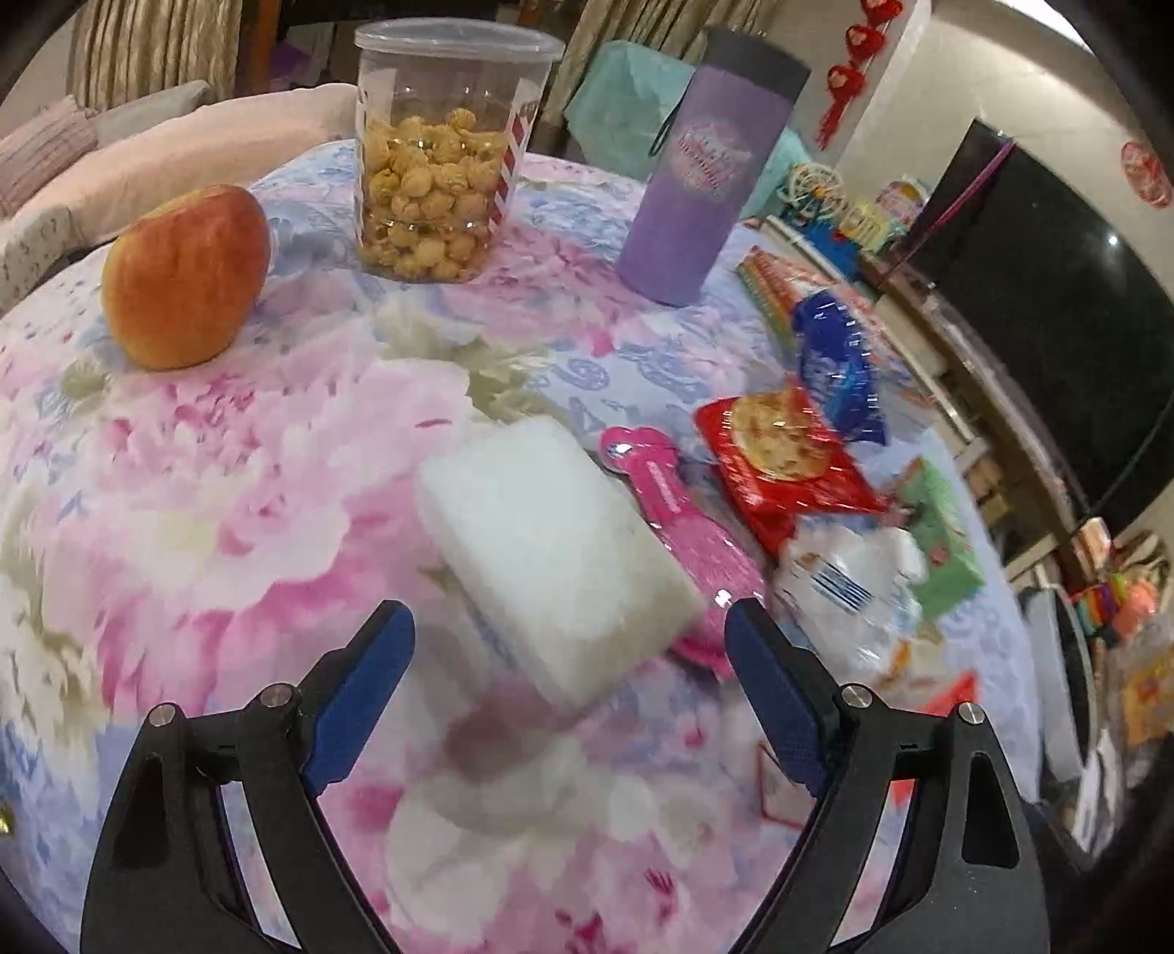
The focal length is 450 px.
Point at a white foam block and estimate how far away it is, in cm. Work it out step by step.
Position in the image: (558, 544)
Endpoints: (475, 606), (630, 493)
Size in pixels = √((630 - 475)² + (606 - 493)²) = 192 px
Actual size ≈ 5.3 cm
Distance = focal length · actual size / size in pixels = 450 · 5.3 / 192 = 12.4 cm
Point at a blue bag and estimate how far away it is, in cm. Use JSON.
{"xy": [837, 368], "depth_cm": 20.7}
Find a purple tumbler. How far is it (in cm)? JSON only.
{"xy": [705, 177], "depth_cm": 20.7}
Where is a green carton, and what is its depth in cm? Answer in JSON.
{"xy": [943, 544], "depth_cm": 15.2}
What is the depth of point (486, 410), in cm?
18.1
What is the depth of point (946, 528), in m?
0.156
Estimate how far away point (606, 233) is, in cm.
32.6
